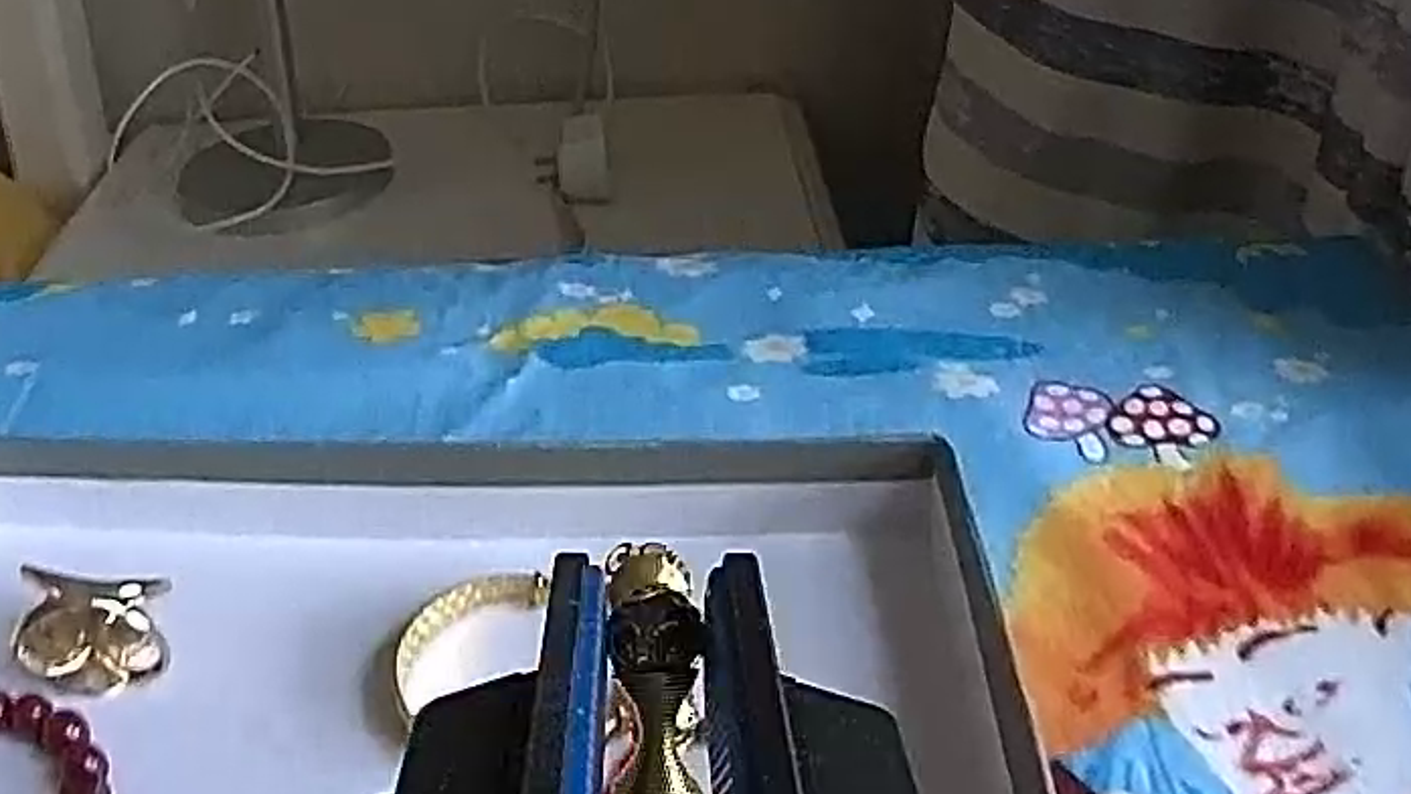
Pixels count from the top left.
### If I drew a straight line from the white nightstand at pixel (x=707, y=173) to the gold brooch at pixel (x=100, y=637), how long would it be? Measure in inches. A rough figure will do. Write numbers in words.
Twenty-three inches

